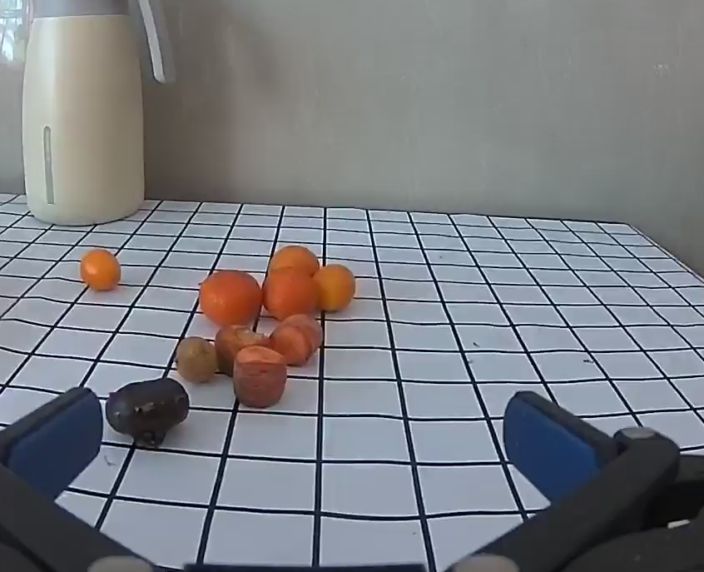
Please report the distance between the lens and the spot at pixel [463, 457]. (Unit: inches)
about 12.3in
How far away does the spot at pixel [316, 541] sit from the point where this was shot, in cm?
about 25.0cm
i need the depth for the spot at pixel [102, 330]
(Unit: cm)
about 40.5cm
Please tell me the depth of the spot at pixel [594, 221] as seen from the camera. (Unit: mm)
about 756mm
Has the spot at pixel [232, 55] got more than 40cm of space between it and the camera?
yes
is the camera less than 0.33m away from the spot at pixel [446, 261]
no
